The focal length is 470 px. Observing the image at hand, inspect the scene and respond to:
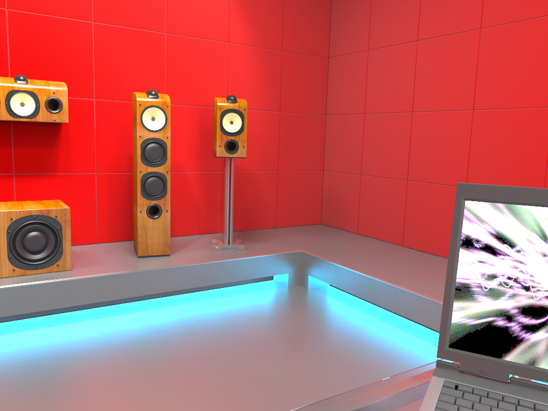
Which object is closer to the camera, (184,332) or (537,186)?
(184,332)

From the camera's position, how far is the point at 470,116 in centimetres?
306

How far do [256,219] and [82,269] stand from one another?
1646 mm

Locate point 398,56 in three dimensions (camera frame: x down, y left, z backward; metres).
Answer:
(-1.11, -0.93, -3.54)

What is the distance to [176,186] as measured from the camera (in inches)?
142

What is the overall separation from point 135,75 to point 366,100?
1798 mm

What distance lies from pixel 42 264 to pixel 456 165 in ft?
8.59

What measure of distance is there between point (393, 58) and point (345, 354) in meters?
2.30

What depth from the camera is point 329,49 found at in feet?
13.8

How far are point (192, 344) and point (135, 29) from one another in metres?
2.20

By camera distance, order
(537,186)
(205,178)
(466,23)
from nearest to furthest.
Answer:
(537,186)
(466,23)
(205,178)

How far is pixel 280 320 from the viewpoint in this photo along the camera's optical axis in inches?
107

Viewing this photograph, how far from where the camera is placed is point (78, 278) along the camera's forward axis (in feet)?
8.36

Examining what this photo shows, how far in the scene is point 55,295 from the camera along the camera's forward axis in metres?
2.50

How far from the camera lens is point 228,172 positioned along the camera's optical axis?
3266 millimetres

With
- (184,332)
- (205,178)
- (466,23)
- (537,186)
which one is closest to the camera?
(184,332)

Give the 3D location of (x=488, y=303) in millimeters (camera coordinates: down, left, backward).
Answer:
(139, -305, -674)

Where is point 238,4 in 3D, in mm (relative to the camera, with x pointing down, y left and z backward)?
(-1563, 272, -3681)

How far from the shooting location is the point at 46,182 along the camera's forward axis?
3119mm

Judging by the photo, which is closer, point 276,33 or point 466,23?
point 466,23

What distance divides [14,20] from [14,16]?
0.03 m

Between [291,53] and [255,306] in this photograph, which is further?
[291,53]

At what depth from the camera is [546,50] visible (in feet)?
8.66
